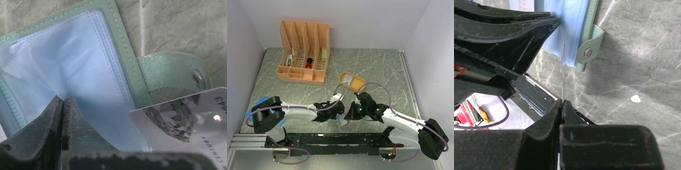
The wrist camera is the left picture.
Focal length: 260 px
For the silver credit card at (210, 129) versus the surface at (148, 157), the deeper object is the silver credit card at (210, 129).
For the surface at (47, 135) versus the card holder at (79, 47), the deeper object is the card holder at (79, 47).
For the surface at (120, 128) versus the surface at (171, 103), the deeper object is the surface at (120, 128).
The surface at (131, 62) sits 155 millimeters from the camera.
